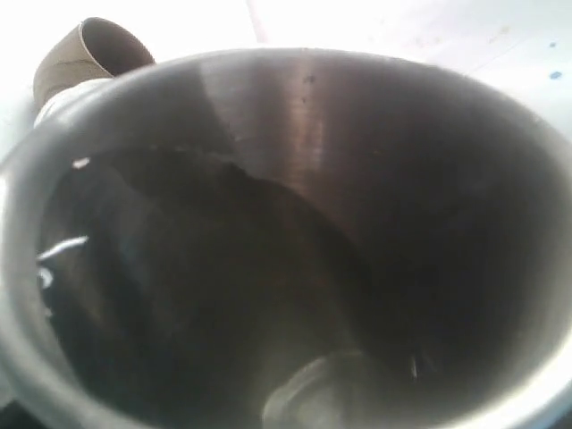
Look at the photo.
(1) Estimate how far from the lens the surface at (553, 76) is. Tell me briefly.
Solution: The depth is 463 millimeters.
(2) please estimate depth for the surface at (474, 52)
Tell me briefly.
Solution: About 528 millimeters.
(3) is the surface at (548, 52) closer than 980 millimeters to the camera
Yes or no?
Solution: Yes
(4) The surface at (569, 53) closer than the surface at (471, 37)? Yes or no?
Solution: Yes
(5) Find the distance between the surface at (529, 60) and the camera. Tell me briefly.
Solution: It's roughly 484 millimeters from the lens.
